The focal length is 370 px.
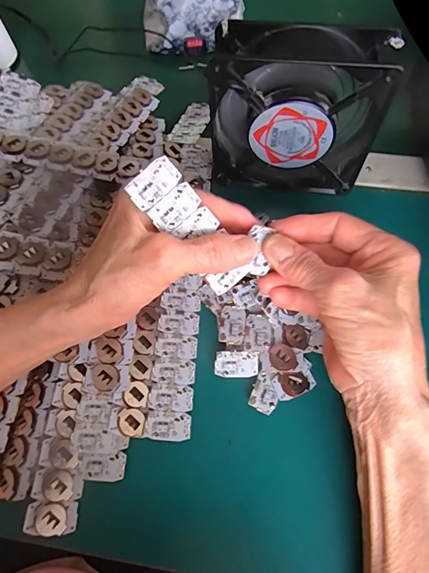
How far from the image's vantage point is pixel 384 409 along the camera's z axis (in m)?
0.188

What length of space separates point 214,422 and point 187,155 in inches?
9.15

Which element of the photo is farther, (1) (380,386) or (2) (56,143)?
(2) (56,143)

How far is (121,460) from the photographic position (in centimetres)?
24.4

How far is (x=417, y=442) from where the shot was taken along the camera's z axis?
0.180 m

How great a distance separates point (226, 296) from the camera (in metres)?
0.285

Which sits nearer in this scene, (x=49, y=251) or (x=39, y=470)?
(x=39, y=470)

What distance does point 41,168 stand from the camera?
0.984ft

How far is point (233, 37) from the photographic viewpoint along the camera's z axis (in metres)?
0.255

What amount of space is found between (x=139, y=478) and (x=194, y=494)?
0.038 meters

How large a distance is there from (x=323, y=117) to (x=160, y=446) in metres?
0.253

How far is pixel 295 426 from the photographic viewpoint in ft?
0.827

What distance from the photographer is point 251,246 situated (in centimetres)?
22.3

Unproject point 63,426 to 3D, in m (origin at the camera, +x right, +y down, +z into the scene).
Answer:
(-0.100, 0.093, 0.246)

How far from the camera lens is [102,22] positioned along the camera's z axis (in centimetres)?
61.7

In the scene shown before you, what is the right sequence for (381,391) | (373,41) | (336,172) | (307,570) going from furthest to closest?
(336,172)
(373,41)
(307,570)
(381,391)

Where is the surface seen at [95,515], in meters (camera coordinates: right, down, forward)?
(-0.076, 0.146, 0.237)

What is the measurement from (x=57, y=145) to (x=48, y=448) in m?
0.231

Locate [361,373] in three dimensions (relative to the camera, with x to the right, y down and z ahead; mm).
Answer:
(76, 45, 193)

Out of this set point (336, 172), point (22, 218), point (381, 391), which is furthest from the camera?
point (336, 172)

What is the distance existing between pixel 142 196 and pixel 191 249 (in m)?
0.041

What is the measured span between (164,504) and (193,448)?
3.8 centimetres

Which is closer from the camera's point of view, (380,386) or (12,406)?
(380,386)
